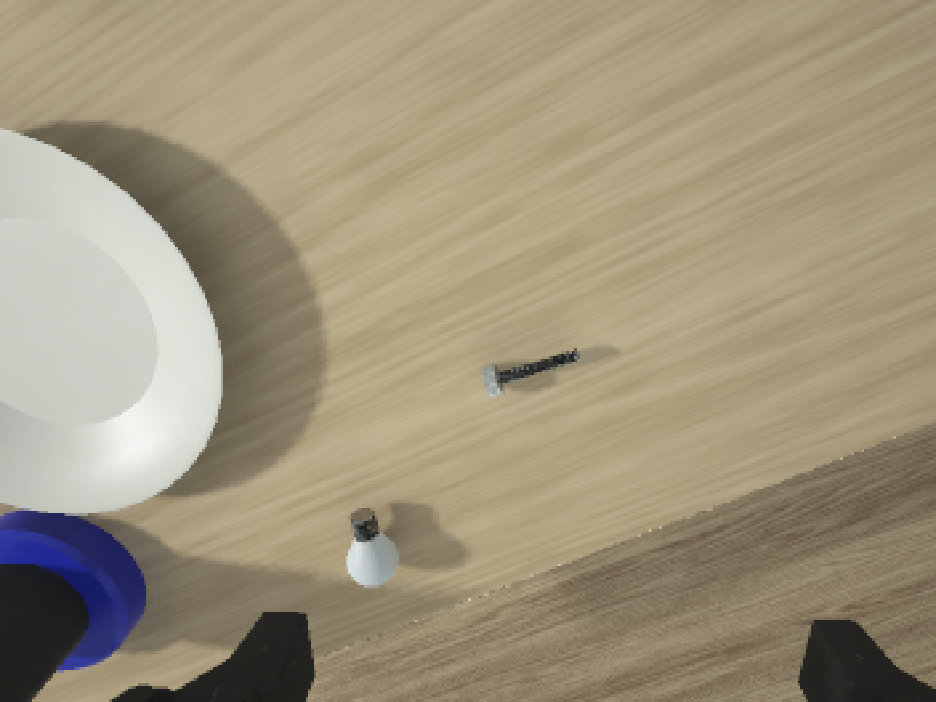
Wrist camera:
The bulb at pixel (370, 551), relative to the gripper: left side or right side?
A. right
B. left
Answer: B
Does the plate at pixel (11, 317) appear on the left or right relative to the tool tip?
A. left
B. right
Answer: A
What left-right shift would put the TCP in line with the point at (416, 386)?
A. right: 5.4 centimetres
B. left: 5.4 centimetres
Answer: B
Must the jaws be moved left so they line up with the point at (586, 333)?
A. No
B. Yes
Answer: A
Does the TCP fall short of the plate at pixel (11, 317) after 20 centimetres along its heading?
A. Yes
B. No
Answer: B
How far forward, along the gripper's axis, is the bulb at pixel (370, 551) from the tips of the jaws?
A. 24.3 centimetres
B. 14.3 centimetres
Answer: B
